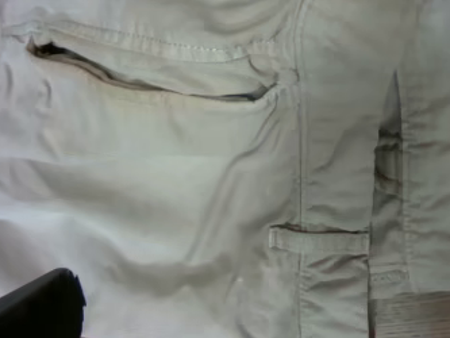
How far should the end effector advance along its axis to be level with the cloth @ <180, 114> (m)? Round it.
0.15
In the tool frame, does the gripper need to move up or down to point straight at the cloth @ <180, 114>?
down
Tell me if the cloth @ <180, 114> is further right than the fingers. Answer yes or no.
no
